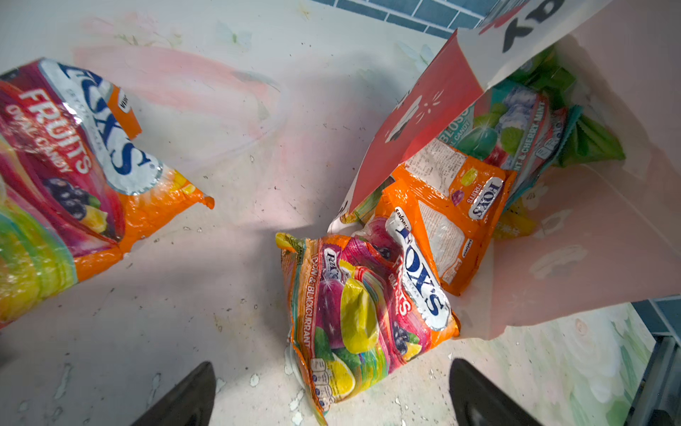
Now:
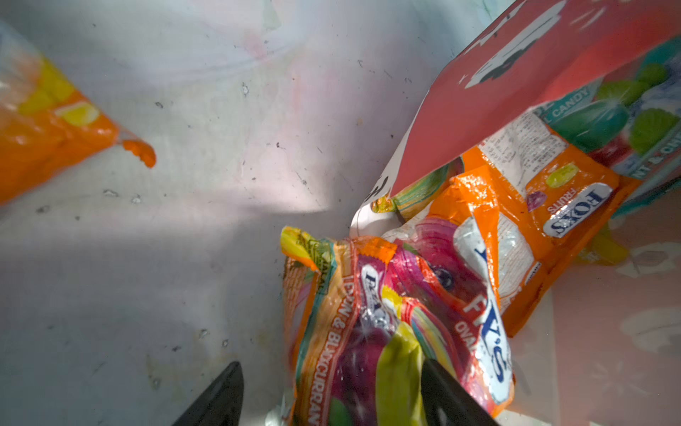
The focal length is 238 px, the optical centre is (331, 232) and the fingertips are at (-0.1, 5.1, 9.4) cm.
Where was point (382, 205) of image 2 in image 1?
[349, 217]
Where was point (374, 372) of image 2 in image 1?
[339, 309]
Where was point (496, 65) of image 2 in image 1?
[397, 130]
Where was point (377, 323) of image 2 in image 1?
[332, 276]
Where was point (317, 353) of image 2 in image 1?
[303, 300]
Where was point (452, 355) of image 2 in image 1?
[384, 294]
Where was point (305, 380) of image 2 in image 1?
[300, 319]
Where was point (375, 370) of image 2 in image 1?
[339, 307]
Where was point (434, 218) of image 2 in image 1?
[377, 217]
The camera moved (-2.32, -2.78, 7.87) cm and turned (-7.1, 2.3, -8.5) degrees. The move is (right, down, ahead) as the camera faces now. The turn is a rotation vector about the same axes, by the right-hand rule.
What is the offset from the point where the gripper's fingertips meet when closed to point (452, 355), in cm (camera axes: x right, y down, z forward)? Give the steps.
Match in image 1: (384, 294)
Lens distortion: small
With the camera's turn undone = (384, 294) rotated by (7.1, -2.3, 8.5) degrees = (366, 269)
Shift in x = 366 - 452 = -86 px
Pixels from centre = 366 - 331 = 35 px
Depth = (focal length * move right - pixels from centre * move ahead) / shift = (238 * (-2.32) - 35 * 7.87) / (-86) = (-552.16 - 275.45) / (-86) = -827.61 / (-86) = 9.6 cm
Right of the camera: about 4.9 cm
Down from the camera: about 4.6 cm
Offset = (right, down, depth) - fingertips = (4.9, 4.6, 9.6) - (-0.1, 5.1, 9.4) = (5.0, -0.5, 0.2) cm
Between the fingers? maybe
